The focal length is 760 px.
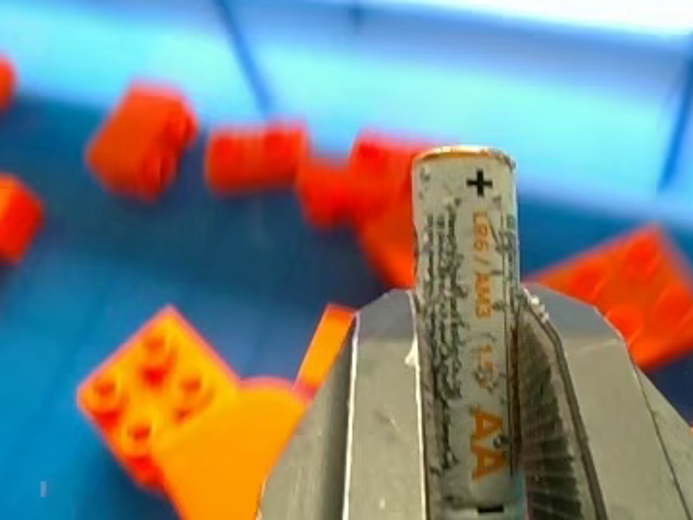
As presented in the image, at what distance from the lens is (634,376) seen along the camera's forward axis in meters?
0.072

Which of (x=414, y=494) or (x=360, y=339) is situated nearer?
(x=414, y=494)

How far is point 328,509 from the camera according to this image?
0.062 m

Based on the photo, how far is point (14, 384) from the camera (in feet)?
0.696

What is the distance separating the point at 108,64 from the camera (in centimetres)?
24.2

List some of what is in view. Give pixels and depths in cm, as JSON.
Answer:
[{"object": "battery", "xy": [466, 338], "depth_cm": 9.1}]

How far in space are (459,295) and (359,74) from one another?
125 mm

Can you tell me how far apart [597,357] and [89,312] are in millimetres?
172

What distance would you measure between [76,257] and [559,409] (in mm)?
186

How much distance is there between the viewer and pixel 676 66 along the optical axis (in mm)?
157

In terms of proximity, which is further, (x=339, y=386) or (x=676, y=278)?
(x=676, y=278)

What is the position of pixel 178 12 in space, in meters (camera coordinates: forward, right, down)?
(0.209, -0.046, -0.068)

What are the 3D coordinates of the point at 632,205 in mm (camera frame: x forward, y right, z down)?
(193, 75, -14)

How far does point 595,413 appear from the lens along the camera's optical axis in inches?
2.64

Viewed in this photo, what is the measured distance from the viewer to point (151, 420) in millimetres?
171

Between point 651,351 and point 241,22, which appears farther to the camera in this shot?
point 241,22

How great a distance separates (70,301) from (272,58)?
89 millimetres

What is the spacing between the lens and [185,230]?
0.222 metres
